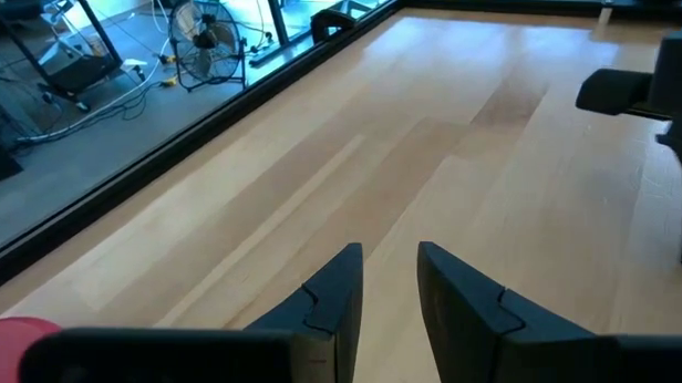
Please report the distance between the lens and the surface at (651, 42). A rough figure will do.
42cm
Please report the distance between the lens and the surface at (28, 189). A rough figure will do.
214cm
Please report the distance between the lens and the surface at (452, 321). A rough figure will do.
7cm
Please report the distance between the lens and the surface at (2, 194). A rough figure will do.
214cm
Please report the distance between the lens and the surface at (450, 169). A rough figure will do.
31cm
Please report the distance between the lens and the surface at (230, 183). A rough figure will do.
34cm
